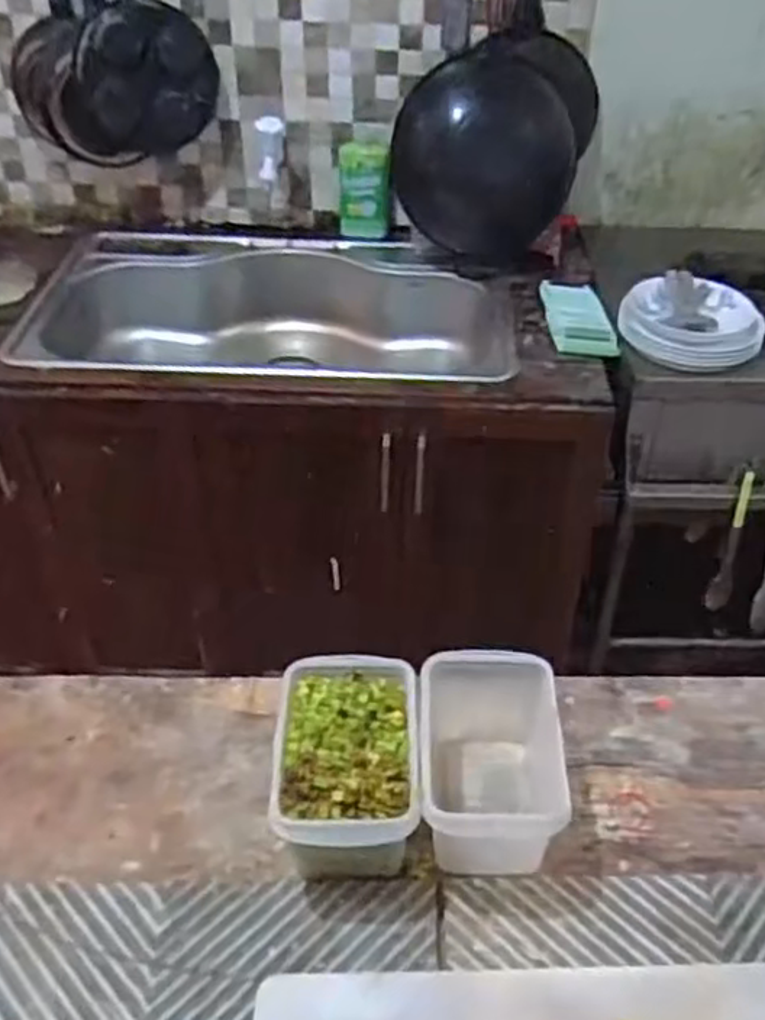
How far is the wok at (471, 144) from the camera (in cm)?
160.8
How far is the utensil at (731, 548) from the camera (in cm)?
147.5
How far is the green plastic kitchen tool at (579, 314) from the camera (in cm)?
153.8
